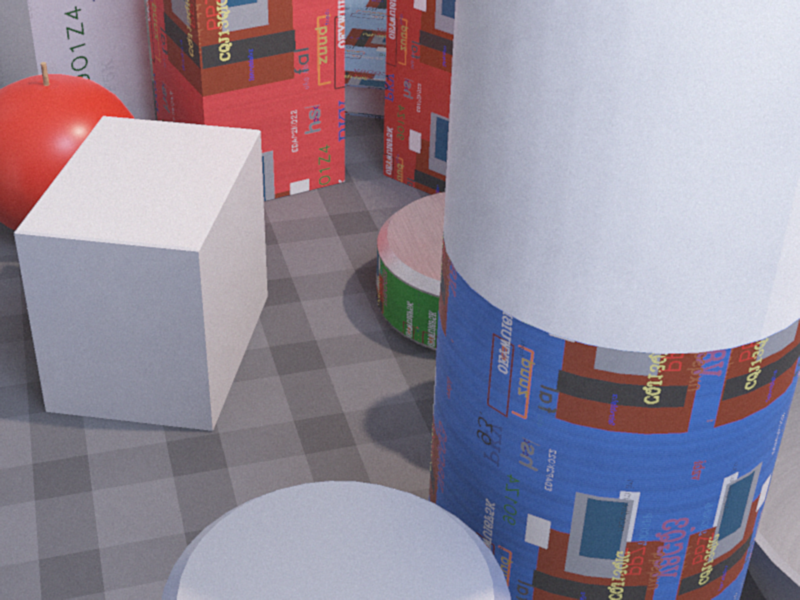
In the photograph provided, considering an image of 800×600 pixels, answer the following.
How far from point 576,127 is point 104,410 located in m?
0.285

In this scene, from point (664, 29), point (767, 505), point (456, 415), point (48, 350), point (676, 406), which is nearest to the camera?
point (664, 29)

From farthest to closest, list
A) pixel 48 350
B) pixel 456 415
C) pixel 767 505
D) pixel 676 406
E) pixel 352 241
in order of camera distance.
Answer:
pixel 352 241 > pixel 48 350 > pixel 767 505 > pixel 456 415 > pixel 676 406

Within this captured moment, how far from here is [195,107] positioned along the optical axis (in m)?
0.572

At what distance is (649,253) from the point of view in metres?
0.241

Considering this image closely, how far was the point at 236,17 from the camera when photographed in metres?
0.546

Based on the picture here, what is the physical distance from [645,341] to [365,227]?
34.4 centimetres

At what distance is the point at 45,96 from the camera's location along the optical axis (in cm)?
53.5

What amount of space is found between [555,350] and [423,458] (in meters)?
0.202

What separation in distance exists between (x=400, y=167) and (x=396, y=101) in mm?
35

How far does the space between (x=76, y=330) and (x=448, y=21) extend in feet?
0.738

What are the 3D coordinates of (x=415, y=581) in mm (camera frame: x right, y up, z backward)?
(3, -59, -262)

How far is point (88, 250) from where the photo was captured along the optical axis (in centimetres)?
42.5

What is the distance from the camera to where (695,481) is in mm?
278

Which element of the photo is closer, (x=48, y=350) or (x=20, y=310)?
(x=48, y=350)

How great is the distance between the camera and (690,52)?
0.217 meters

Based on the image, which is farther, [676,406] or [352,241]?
[352,241]

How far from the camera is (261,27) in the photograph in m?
0.555

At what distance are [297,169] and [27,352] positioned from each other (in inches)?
6.58

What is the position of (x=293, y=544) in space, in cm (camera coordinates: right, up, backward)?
(-2.3, -5.3, -26.9)

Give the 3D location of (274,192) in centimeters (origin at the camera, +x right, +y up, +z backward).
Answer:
(-6.1, 5.2, -60.5)

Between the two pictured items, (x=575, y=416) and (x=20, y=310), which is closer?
(x=575, y=416)

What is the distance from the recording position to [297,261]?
1.846 feet
